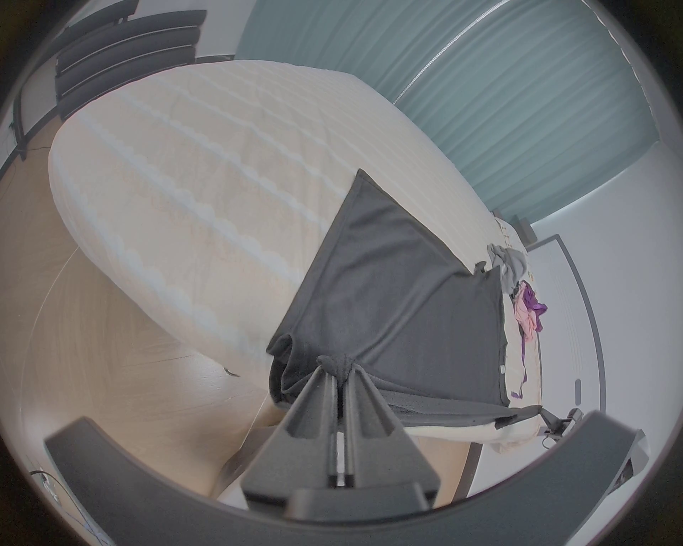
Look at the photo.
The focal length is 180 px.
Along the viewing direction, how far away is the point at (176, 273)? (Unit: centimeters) Estimated at 11.9 centimeters.
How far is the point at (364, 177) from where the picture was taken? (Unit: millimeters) Close to 292 millimeters.
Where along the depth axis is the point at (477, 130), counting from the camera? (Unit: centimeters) 99.3 centimeters, roughly.
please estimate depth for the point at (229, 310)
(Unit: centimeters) Its depth is about 13.5 centimeters.
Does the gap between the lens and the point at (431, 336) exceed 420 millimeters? No.
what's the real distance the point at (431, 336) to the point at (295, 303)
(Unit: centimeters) Estimated: 20.0 centimeters.
